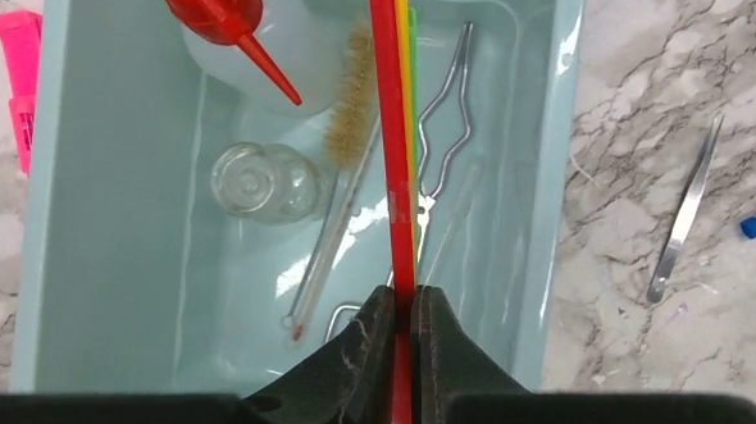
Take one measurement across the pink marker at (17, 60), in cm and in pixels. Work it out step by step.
Actual size ~ 9.1 cm
Edges: (17, 10), (17, 151)
Size in pixels = 151 - 10 = 141 px
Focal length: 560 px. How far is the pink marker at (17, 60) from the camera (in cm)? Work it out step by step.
Distance from the camera = focal length * actual size / size in pixels = 560 * 9.1 / 141 = 36.1 cm
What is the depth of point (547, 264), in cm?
21.1
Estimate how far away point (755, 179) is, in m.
0.348
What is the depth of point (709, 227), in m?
0.350
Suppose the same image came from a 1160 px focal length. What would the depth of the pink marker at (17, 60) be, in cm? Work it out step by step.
Distance from the camera = focal length * actual size / size in pixels = 1160 * 9.1 / 141 = 74.9 cm
